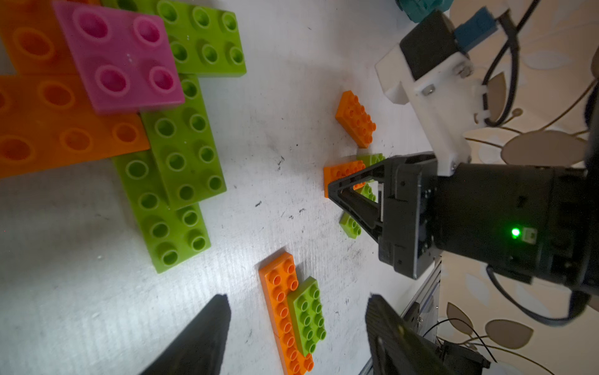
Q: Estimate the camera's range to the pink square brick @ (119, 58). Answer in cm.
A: 7.6cm.
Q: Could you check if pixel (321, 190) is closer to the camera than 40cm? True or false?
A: True.
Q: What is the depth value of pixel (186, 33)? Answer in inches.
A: 4.2in.
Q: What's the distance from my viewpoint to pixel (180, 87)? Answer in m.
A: 0.092m.
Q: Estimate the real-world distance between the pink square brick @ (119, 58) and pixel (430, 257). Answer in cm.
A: 20.1cm.
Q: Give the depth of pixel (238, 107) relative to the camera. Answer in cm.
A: 15.1cm.
